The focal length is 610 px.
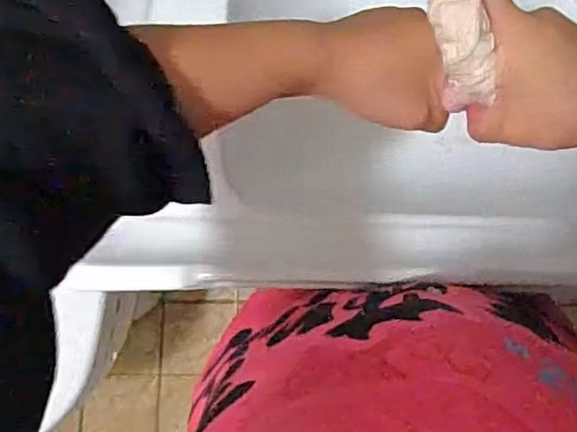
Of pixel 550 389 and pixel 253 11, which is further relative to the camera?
pixel 253 11

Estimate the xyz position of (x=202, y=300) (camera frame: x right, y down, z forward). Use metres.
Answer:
(-0.169, 0.170, 1.380)

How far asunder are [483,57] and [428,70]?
0.043m

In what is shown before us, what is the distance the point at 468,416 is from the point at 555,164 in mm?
422

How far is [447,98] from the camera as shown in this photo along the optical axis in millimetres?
356

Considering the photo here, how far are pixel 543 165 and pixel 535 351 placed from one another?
29.8cm

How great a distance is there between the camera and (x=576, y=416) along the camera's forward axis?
0.920 feet

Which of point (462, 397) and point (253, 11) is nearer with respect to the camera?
point (462, 397)

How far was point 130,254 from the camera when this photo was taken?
1.836ft

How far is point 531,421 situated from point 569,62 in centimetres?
18.7

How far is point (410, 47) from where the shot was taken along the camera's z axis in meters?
0.346

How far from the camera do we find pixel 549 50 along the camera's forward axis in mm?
314

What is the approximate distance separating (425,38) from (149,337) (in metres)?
1.146

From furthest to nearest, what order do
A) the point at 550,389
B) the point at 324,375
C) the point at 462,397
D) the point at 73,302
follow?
the point at 73,302
the point at 324,375
the point at 550,389
the point at 462,397

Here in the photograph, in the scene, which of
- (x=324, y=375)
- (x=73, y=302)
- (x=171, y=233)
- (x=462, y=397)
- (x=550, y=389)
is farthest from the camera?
(x=73, y=302)

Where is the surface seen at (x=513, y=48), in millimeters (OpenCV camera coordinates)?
(125, -94, 320)

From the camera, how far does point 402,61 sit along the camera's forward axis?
346 millimetres

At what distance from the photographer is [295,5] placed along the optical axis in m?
0.611

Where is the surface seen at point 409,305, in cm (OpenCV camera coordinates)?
(8.2, 6.0, 41.4)

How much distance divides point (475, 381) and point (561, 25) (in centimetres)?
19.6

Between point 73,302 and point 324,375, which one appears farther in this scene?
point 73,302

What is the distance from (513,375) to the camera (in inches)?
12.44

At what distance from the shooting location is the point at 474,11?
0.305m
